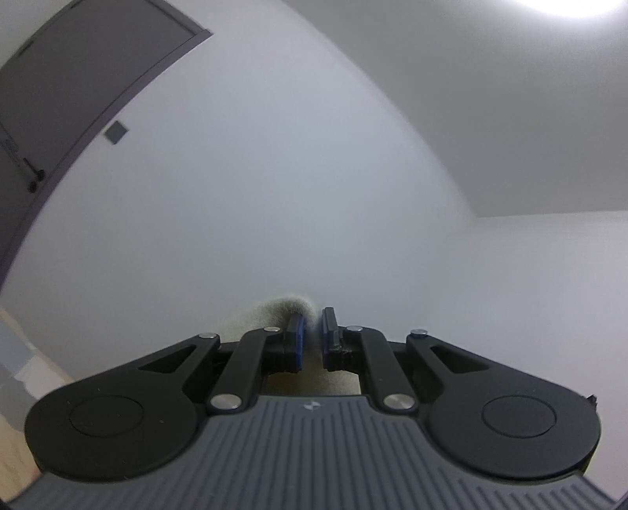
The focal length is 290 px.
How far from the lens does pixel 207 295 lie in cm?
111.4

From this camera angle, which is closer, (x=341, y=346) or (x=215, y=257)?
(x=341, y=346)

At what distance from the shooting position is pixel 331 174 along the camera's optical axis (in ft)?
4.334

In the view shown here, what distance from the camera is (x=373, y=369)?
0.077 meters

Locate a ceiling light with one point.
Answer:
[568, 8]

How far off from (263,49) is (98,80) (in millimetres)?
690

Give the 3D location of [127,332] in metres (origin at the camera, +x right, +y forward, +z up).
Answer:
(-0.729, 0.953, -0.300)

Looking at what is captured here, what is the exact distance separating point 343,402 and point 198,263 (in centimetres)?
111.3

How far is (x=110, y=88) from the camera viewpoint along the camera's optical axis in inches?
30.27

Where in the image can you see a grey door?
[79,59]

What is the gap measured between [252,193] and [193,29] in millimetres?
756

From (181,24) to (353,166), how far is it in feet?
3.362

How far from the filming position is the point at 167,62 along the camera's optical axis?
2.813ft

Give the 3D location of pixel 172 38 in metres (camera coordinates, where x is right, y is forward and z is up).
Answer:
(-0.563, 0.838, 0.838)

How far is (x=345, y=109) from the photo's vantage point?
4.287 feet

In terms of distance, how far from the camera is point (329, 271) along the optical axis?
140.3 centimetres

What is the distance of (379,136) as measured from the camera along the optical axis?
1431 mm

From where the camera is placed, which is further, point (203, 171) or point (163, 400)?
point (203, 171)

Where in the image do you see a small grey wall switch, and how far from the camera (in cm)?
[116, 132], 82.7 cm

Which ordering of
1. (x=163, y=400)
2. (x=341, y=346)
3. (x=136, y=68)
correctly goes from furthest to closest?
(x=136, y=68) > (x=341, y=346) > (x=163, y=400)
